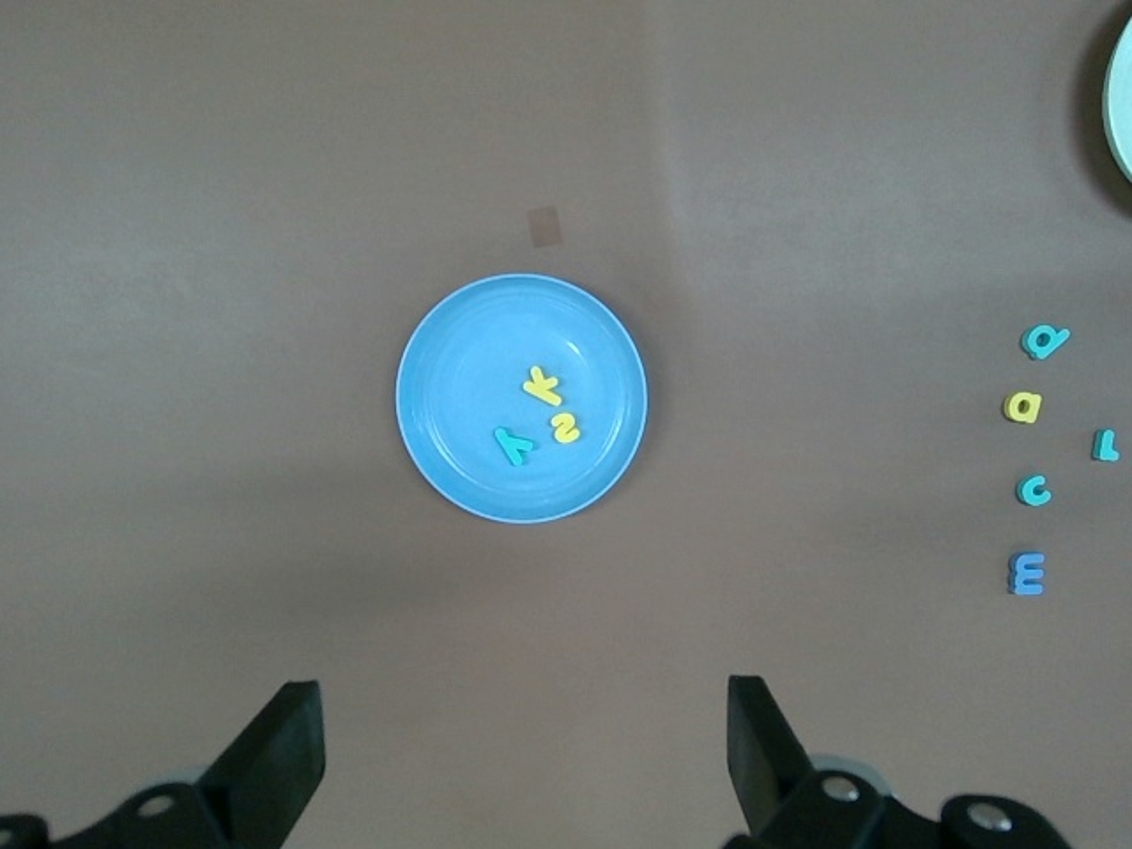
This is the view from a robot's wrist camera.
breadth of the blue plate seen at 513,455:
20 centimeters
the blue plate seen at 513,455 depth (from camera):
56 centimeters
